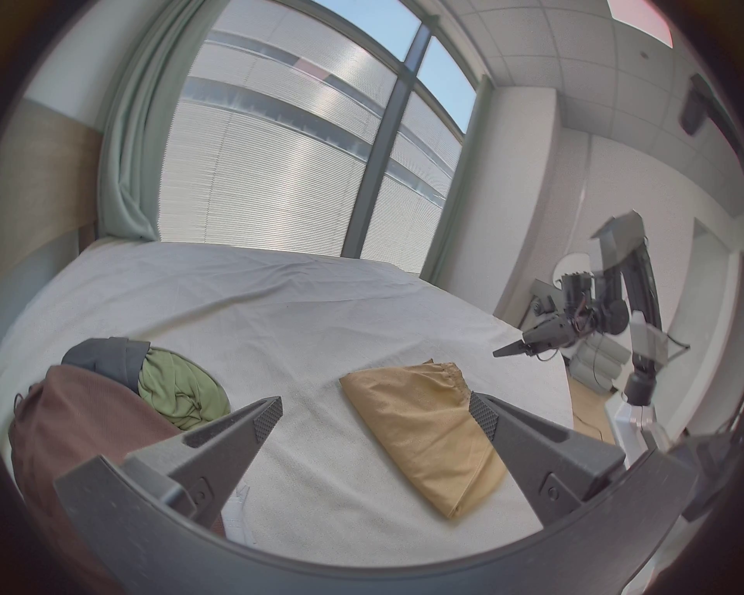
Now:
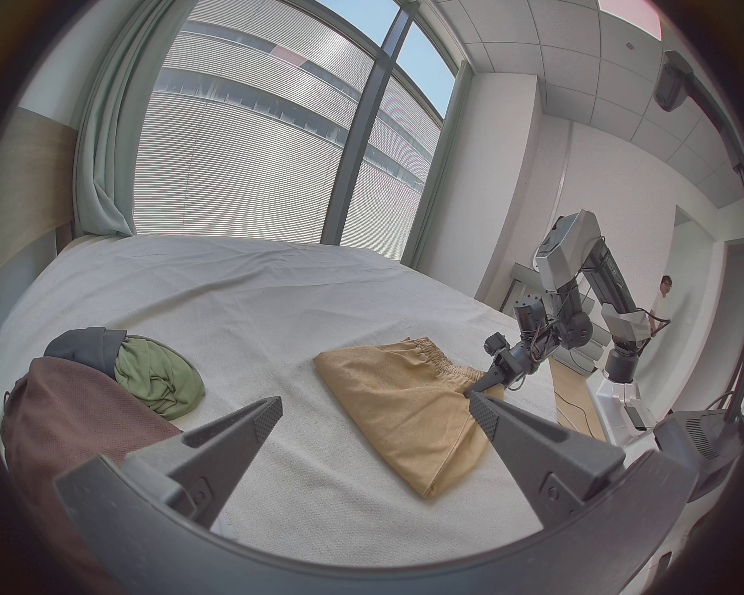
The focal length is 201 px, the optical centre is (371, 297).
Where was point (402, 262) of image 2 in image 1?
[422, 276]
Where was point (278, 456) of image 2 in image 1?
[303, 478]
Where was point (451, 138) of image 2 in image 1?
[472, 152]
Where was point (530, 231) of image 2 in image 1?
[550, 246]
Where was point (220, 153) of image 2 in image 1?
[245, 165]
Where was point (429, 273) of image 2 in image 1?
[449, 288]
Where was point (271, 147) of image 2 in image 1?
[295, 161]
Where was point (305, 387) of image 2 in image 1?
[330, 409]
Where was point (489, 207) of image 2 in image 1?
[509, 222]
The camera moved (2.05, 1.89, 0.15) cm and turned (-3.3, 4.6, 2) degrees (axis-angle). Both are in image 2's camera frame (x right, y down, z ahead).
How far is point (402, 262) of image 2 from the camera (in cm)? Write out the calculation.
Same point in image 1: (422, 276)
Lens distortion: small
Without the rotation = (422, 276) rotated by (3.3, -4.6, -2) degrees = (405, 263)
Parallax in x = 405 - 402 = 3 px, too small to triangulate
Depth by eye ≈ 217.0 cm
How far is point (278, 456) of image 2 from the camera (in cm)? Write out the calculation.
Same point in image 1: (303, 478)
Lens distortion: too large to triangulate
Depth by eye ≈ 17.3 cm
